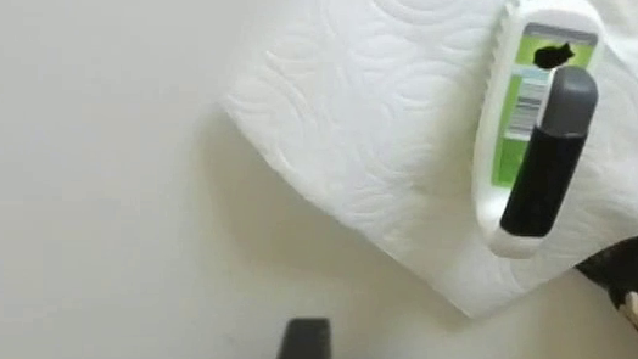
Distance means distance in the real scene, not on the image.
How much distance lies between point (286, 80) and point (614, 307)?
0.666 feet

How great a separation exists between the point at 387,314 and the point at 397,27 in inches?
6.34

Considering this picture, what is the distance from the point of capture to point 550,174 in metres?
0.322

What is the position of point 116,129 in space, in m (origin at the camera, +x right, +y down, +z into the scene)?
(-0.089, -0.022, 0.412)

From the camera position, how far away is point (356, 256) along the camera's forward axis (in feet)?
1.442

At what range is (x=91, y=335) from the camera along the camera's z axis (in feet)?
1.590

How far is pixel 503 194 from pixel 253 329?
175 mm

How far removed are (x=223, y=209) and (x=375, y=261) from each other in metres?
0.078

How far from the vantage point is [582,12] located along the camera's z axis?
33.3cm

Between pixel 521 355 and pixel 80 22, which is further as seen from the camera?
pixel 521 355

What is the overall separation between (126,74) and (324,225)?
11.3cm

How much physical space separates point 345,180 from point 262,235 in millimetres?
63

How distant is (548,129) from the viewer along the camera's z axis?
31.4cm

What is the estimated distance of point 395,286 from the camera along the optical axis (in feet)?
1.466

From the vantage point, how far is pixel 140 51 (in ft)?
1.275

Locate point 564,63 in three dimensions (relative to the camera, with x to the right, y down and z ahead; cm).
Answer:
(9.4, -4.4, 34.0)

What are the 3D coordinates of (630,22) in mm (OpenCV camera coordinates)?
(124, -62, 351)

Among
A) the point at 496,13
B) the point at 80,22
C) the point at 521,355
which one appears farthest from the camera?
the point at 521,355

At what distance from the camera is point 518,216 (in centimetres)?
33.3

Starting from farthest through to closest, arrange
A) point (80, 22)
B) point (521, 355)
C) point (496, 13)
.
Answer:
point (521, 355), point (80, 22), point (496, 13)

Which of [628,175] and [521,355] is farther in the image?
[521,355]

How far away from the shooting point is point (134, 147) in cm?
41.6
